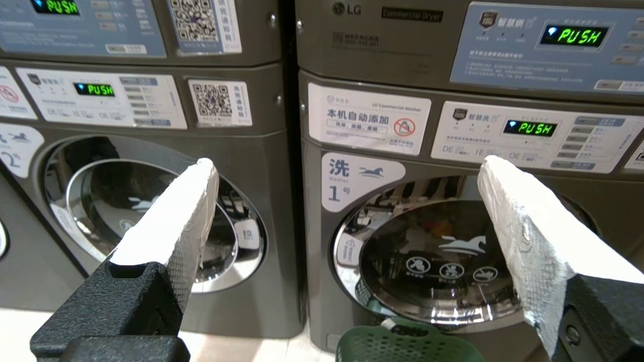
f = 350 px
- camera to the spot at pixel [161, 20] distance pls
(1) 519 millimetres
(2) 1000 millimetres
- (1) 519 millimetres
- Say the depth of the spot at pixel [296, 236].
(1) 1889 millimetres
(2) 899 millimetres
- (2) 899 millimetres
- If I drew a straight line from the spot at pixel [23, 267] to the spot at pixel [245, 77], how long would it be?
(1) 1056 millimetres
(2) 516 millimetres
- (1) 1056 millimetres
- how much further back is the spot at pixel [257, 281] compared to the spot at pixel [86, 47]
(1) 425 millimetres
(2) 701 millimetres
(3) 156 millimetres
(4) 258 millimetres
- (1) 425 millimetres
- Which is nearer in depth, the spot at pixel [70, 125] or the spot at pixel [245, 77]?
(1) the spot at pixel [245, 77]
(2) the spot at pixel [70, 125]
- (1) the spot at pixel [245, 77]
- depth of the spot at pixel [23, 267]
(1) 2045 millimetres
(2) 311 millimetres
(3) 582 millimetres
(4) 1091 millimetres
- (4) 1091 millimetres
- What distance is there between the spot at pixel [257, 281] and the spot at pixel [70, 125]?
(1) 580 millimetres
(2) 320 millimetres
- (1) 580 millimetres
